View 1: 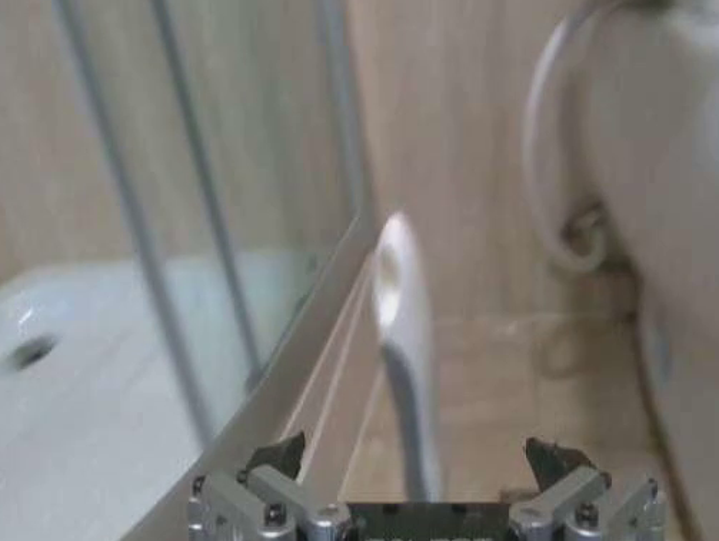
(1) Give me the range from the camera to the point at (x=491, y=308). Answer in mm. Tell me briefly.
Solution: About 875 millimetres from the camera.
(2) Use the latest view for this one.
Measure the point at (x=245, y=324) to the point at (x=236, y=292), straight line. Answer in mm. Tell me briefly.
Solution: Somewhere around 25 millimetres.
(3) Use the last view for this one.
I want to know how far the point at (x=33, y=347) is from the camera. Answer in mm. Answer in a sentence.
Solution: The point at (x=33, y=347) sits about 916 millimetres away.
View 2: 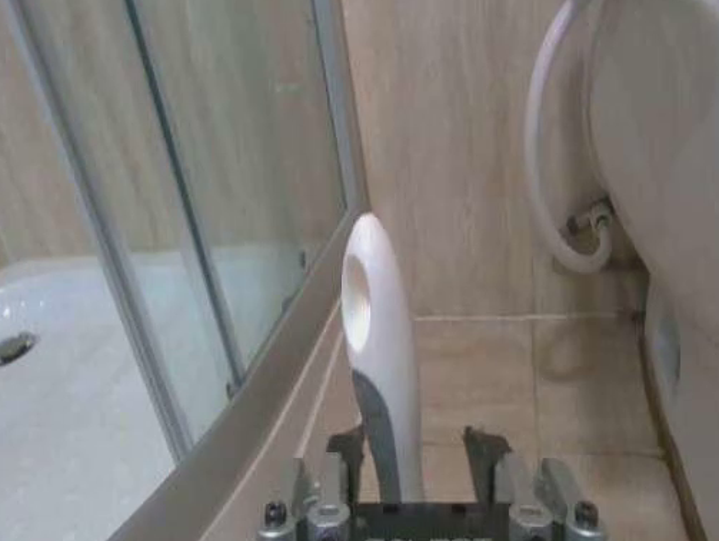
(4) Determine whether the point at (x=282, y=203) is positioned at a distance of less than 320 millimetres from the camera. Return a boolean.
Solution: false
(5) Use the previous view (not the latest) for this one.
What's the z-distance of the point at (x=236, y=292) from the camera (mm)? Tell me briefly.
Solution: Close to 474 millimetres.
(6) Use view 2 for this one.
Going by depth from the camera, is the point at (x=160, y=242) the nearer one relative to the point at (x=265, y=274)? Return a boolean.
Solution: true
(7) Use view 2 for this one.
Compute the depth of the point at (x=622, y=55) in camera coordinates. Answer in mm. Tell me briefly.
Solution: Approximately 426 millimetres.
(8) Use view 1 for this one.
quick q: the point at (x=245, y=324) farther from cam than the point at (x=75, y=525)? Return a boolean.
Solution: false
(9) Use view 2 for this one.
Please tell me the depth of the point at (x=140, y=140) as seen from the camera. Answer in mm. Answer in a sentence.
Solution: It's 381 millimetres away.
